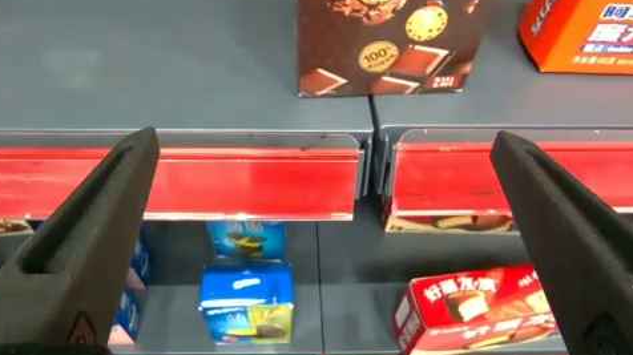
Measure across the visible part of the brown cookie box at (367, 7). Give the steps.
True size: about 8.7 cm
Edge pixels: (298, 7), (491, 7)
Size in the image = 491 - 298 = 193 px
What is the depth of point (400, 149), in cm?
21.1
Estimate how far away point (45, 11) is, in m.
0.29
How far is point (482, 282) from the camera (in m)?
0.46
